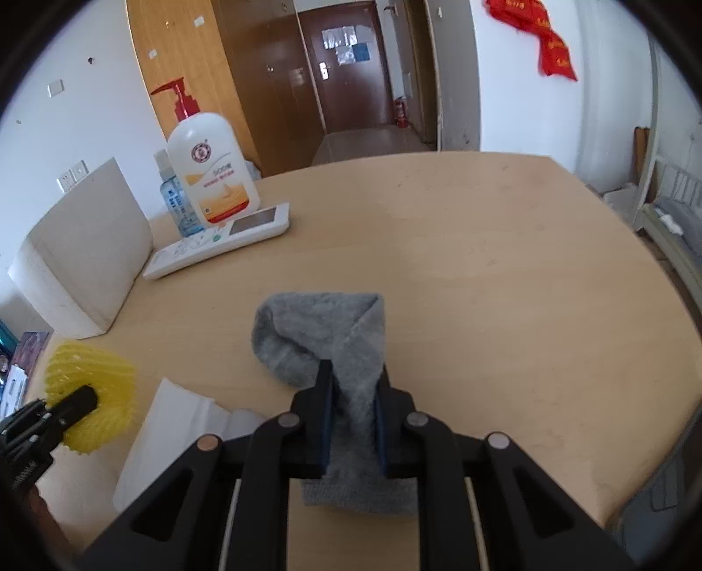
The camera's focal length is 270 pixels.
(1) Point 406,357 and point 541,200: which is further from the camera? Reply in plain English.
Solution: Point 541,200 is the farther one.
(2) Q: distance between point 540,424 and point 226,408, in inches? Reply in plain English.
Solution: Around 7.1 in.
(3) Hey, which is nearer the camera, point 226,408 or the table seen at 483,246? Reply in plain English.
Solution: Point 226,408 is nearer.
(4) How far back is point 410,80 relative to point 540,424, as seen by the camera, in inches? Reply in plain English.
Solution: 85.7 in.
(5) depth of point 558,204
(in inches) Reply in plain English.
Solution: I'd estimate 8.8 in.
(6) What is the direct line distance between the table seen at 483,246 and point 541,200, in inches? Reply in plain English.
Solution: Somewhere around 5.1 in.
(7) Tell me the distance between point 250,201 and point 558,204. (in inches) Reply in plain English.
Solution: It comes to 14.2 in.
(8) Quick one: depth of point 250,201, in inches? Reply in plain English.
Solution: Around 11.4 in.
